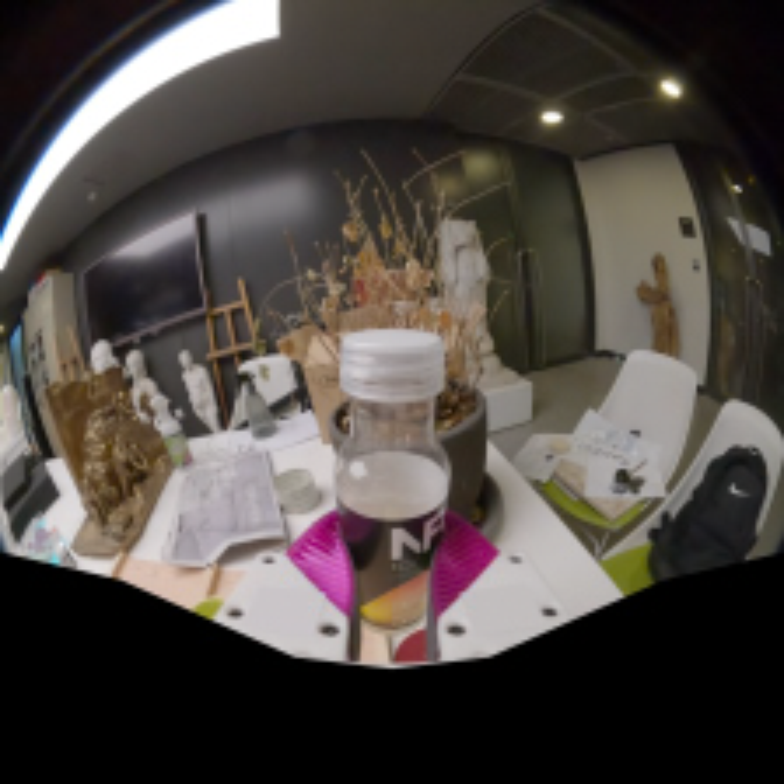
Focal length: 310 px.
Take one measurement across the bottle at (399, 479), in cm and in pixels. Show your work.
True span ≈ 4.2 cm
Edges: (337, 479), (449, 479)
Span in the image = 449 - 337 = 112 px
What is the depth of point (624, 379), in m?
0.947
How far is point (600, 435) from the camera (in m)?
0.989
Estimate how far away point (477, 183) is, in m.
2.399
